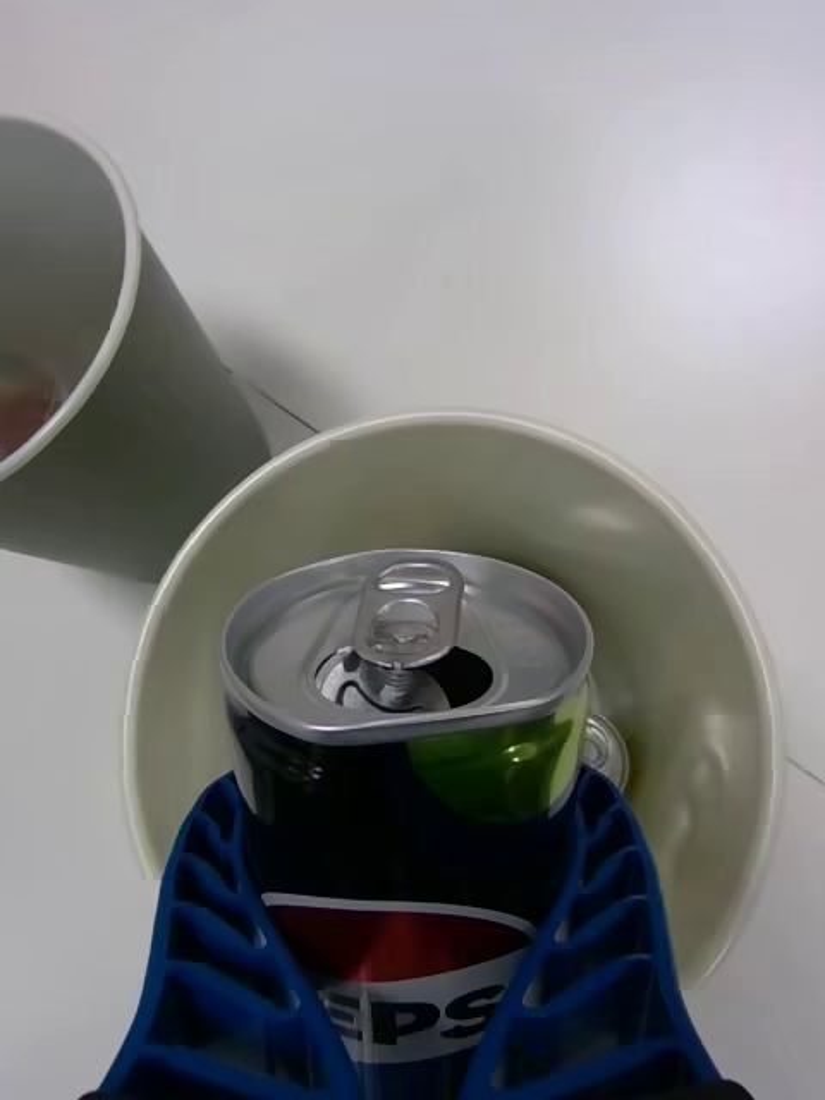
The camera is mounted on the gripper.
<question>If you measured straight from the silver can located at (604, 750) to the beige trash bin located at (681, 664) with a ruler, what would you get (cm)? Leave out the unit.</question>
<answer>6.8</answer>
